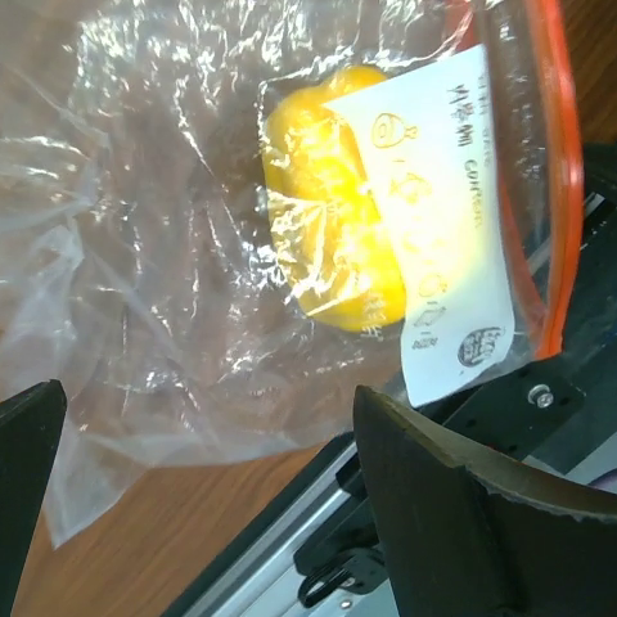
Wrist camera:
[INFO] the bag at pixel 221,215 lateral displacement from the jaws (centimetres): 0.3 right
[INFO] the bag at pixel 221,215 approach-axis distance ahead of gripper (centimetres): 9.1
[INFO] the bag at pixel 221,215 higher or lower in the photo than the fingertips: higher
